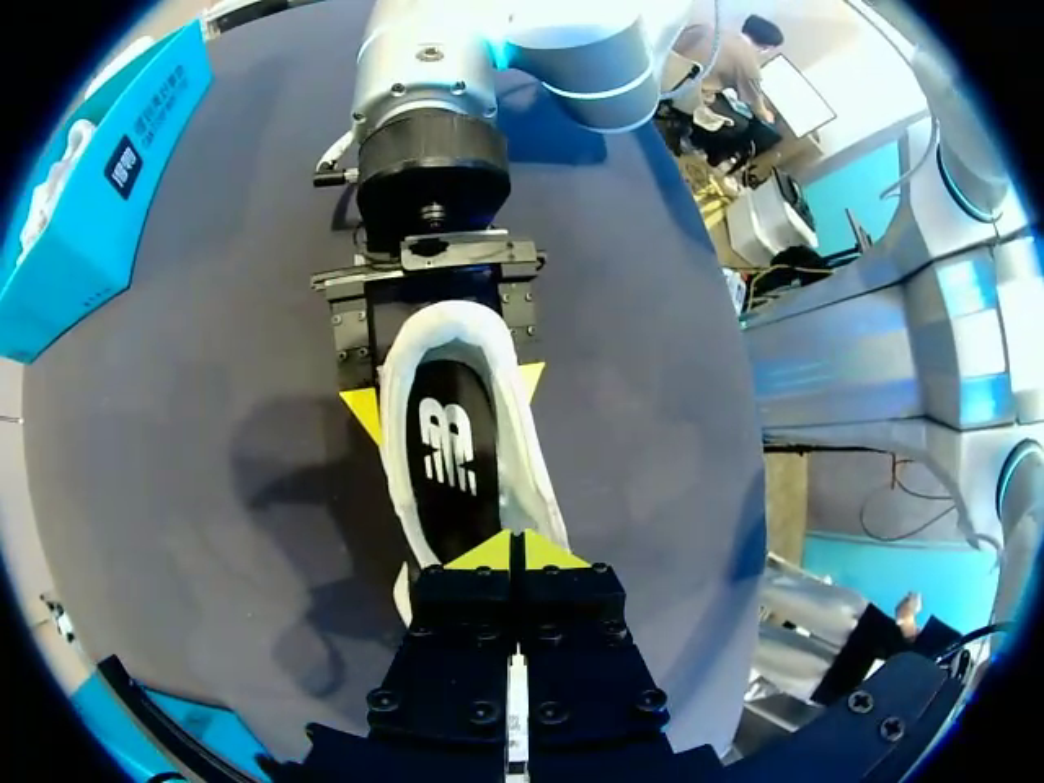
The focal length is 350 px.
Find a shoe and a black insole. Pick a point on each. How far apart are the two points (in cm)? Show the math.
Shoe: at (462, 457), depth ≈ 19.6 cm
Black insole: at (451, 420), depth ≈ 19.3 cm
Difference in the image plane ≈ 2.3 cm
Depth difference = 19.6 - 19.3 = 0.3 cm
Distance = √(difference in the image plane² + depth difference²) = √(2.3² + 0.3²) = 2.3 cm
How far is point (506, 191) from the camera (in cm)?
13.2
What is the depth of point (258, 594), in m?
0.170
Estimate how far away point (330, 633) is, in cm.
18.5
